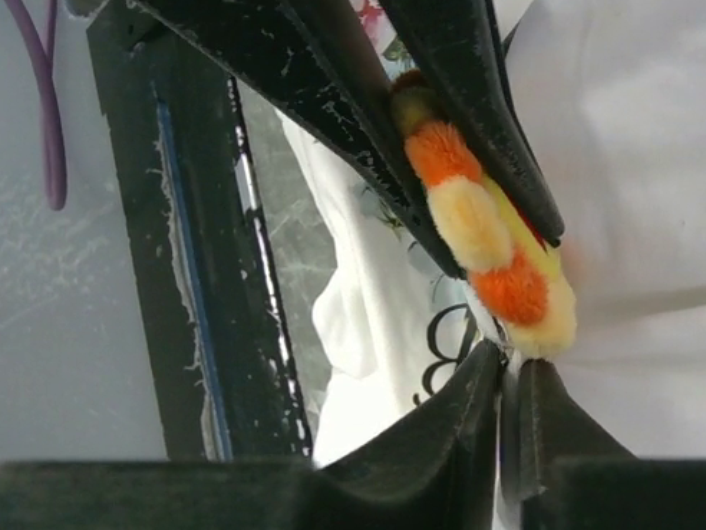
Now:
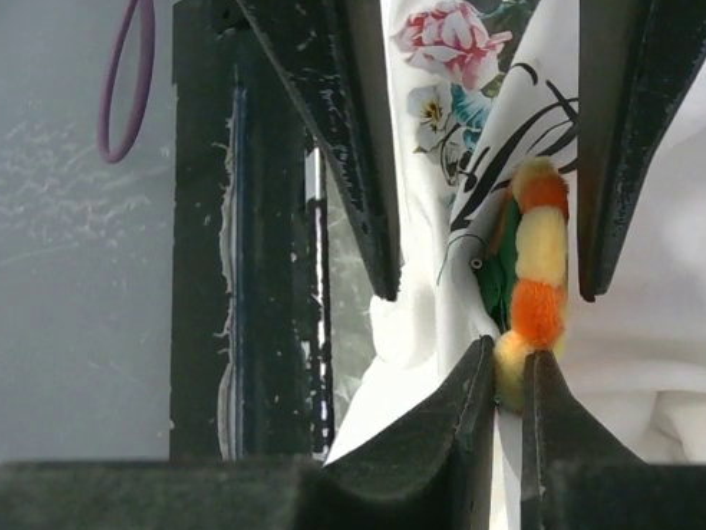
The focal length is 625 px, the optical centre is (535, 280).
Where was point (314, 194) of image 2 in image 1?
[251, 204]
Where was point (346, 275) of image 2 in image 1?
[295, 284]
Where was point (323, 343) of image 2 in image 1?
[287, 360]
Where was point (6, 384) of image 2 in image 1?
[30, 442]
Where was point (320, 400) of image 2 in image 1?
[295, 418]
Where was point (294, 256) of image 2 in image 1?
[245, 273]
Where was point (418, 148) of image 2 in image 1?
[314, 139]
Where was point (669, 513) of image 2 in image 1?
on the gripper
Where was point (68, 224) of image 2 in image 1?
[46, 277]
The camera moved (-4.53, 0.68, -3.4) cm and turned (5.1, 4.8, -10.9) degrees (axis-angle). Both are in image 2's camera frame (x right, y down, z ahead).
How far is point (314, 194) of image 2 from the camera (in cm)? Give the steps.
Same point in image 1: (251, 204)
Lens distortion: small
With the camera's turn undone = (251, 204) rotated by (-5.1, -4.8, 10.9) degrees = (204, 199)
Parallax in x = 204 − 314 = -110 px
Pixels from centre = 204 − 535 = -331 px
Depth = (focal length × move right − pixels from centre × move ahead) ÷ parallax = (625 × (-4.53) − (-331) × (-3.4)) ÷ (-110) = (-2831.25 − 1125.4) ÷ (-110) = -3956.65 ÷ (-110) = 36.0 cm
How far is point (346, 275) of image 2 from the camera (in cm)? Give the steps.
Same point in image 1: (295, 284)
Lens distortion: small
With the camera's turn undone = (295, 284) rotated by (-5.1, -4.8, 10.9) degrees = (231, 288)
Parallax in x = 231 − 346 = -115 px
Pixels from centre = 231 − 535 = -304 px
Depth = (focal length × move right − pixels from centre × move ahead) ÷ parallax = (625 × (-4.53) − (-304) × (-3.4)) ÷ (-115) = (-2831.25 − 1033.6) ÷ (-115) = -3864.85 ÷ (-115) = 33.6 cm
